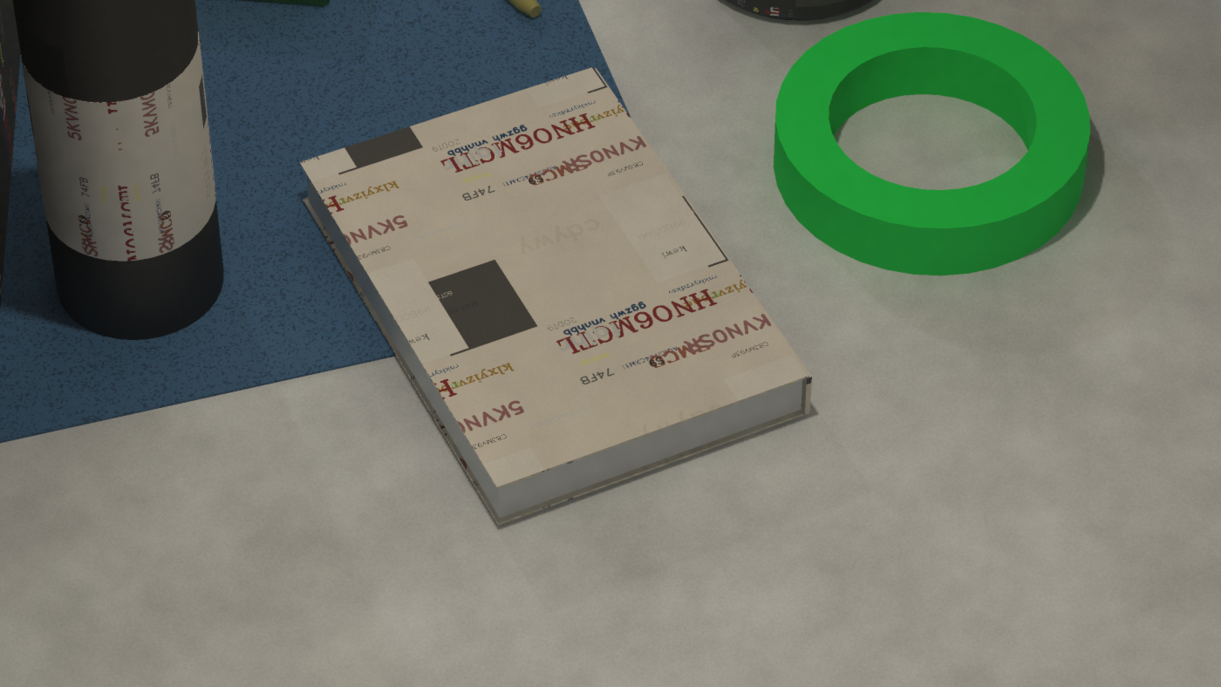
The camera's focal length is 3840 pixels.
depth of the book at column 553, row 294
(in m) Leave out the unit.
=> 1.35
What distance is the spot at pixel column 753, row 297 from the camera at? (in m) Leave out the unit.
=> 1.35
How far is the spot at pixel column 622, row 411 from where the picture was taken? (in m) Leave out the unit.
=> 1.31
